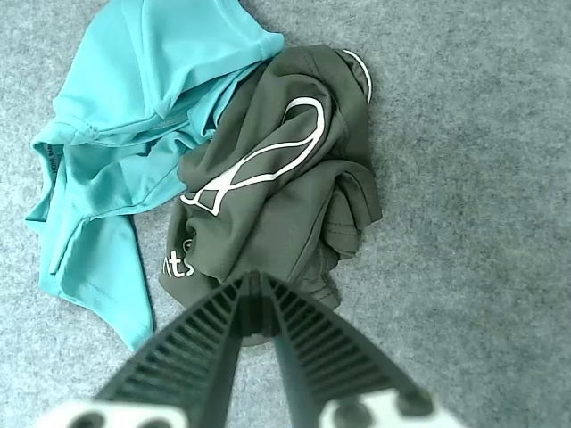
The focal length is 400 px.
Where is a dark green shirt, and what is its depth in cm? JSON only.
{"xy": [285, 160], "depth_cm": 22.4}
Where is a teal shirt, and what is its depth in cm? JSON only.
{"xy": [135, 88], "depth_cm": 23.7}
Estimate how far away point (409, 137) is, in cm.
25.8
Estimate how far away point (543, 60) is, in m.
0.25
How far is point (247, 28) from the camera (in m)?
0.24
